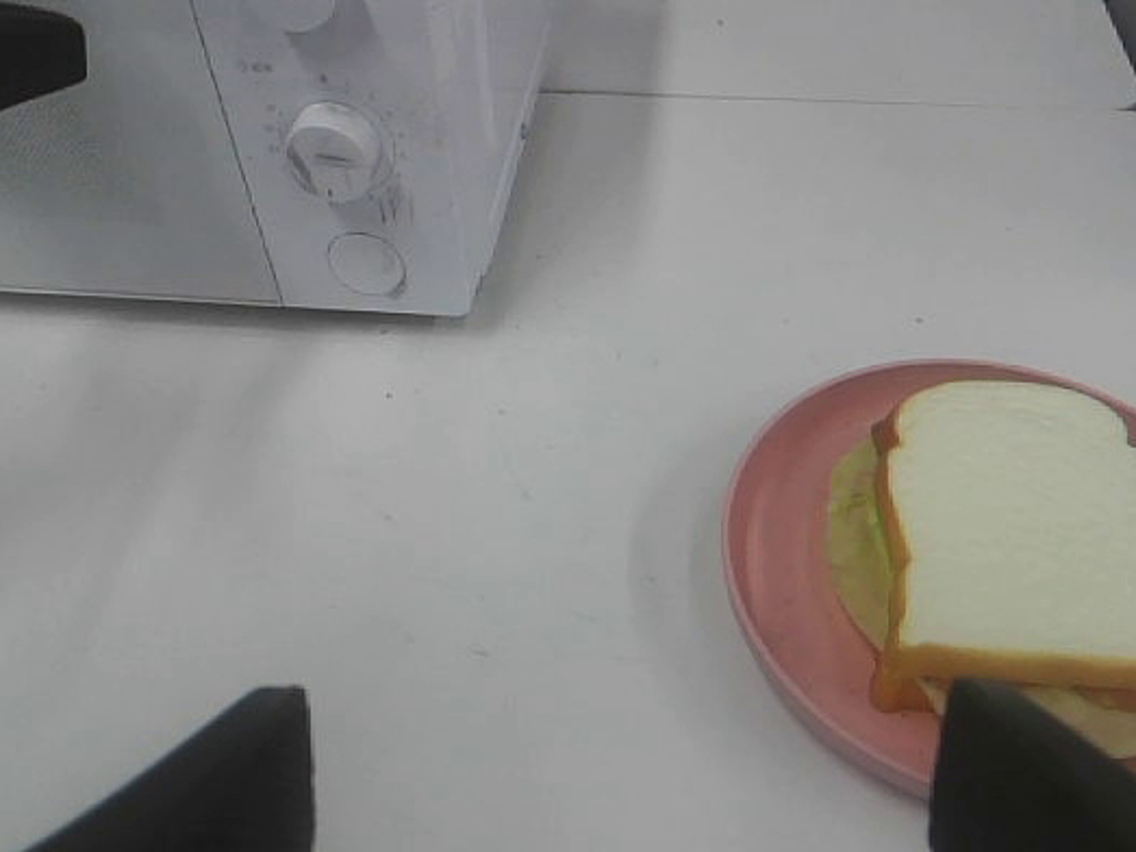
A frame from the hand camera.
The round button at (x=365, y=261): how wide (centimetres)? 3.4 cm
